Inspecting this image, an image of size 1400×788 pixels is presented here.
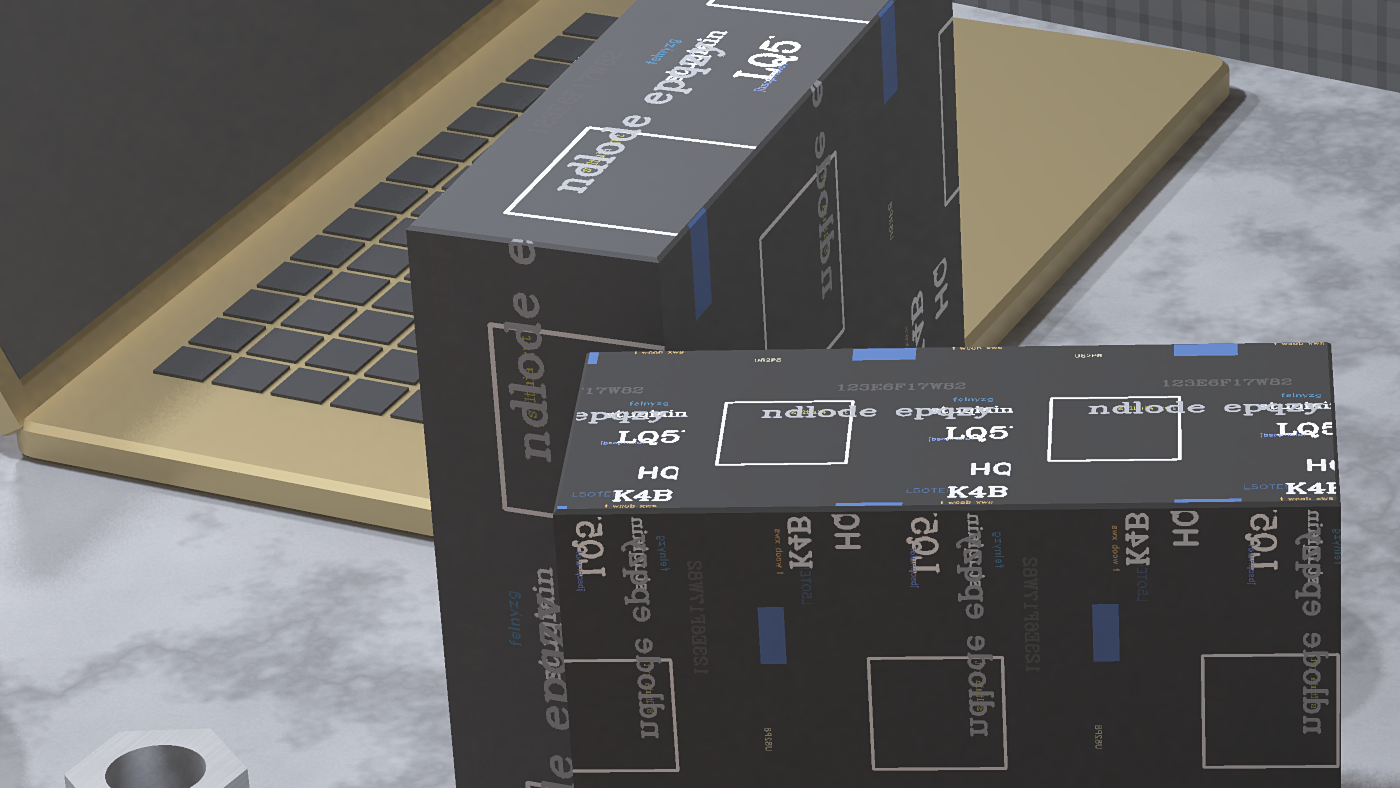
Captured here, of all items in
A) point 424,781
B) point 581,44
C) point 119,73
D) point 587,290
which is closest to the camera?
point 587,290

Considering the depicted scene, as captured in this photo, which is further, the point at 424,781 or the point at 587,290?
the point at 424,781

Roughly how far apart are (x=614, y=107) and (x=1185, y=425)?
181 mm

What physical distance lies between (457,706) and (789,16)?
0.171m

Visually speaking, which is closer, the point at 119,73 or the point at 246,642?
the point at 246,642

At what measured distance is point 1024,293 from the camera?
149.9 cm

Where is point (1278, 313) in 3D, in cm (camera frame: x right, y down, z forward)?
(16.4, -2.3, 149.9)

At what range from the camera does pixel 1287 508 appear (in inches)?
38.72

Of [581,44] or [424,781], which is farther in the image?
[581,44]

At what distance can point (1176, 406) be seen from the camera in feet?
3.344

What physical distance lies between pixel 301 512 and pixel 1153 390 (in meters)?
0.447

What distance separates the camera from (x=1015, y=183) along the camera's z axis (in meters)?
1.556

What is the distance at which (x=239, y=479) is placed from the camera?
4.686ft

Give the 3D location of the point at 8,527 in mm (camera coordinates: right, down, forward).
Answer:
(-186, 36, 1428)

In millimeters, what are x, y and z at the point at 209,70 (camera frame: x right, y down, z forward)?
(-144, -95, 1559)

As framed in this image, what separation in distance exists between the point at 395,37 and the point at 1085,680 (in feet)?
2.200

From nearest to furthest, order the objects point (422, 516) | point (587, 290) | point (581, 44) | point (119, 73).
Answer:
point (587, 290) < point (422, 516) < point (119, 73) < point (581, 44)

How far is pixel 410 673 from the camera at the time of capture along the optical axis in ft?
4.419

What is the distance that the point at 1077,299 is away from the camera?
1.514 m

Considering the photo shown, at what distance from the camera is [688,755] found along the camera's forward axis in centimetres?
101.9

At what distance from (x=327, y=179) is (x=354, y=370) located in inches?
5.09

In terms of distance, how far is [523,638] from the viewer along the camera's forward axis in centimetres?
112.8

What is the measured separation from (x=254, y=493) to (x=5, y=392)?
3.16 inches
